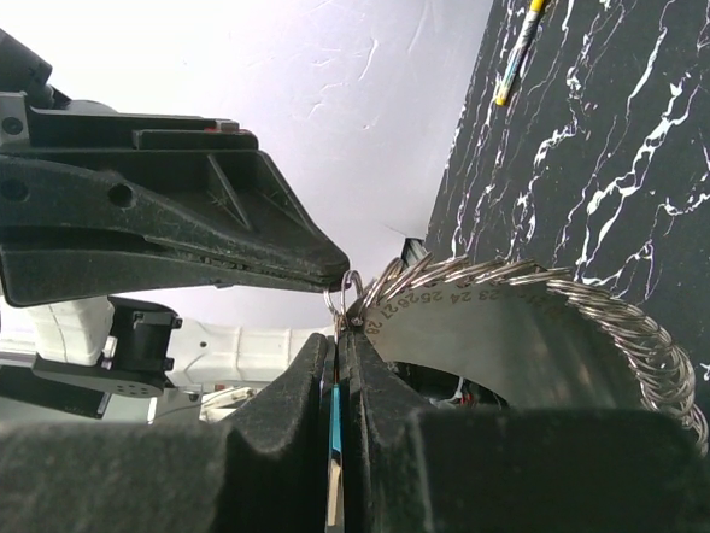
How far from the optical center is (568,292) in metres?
0.16

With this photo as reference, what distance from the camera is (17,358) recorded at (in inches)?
28.29

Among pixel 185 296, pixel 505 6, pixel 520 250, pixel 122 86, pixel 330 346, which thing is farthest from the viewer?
pixel 185 296

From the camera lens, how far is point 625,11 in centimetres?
38.6

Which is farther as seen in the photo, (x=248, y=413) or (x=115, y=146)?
(x=115, y=146)

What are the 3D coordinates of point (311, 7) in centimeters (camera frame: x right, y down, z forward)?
(-5.9, -35.2, 65.0)

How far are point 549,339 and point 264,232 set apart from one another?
10.6cm

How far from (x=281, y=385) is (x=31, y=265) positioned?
12.0 cm

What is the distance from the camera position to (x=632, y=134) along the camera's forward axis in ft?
1.18

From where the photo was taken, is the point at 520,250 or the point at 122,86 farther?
the point at 122,86

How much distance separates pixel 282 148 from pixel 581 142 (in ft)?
1.48

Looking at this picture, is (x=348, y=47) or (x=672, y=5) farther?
(x=348, y=47)

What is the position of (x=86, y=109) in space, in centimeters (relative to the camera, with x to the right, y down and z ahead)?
(-13.9, -8.1, 24.4)

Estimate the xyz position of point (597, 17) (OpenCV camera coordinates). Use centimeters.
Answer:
(21.3, -21.9, 42.1)

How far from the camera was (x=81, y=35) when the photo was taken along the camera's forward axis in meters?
0.63

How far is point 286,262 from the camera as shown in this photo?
0.523 feet

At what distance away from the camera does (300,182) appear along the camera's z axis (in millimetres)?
766

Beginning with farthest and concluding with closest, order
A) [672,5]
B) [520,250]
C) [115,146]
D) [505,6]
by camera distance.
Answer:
[505,6] → [520,250] → [672,5] → [115,146]

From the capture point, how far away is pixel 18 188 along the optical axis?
0.501ft

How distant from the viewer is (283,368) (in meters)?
0.49

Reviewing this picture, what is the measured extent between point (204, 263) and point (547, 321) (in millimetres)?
121

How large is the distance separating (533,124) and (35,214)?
1.537 ft

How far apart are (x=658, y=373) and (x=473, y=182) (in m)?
0.49
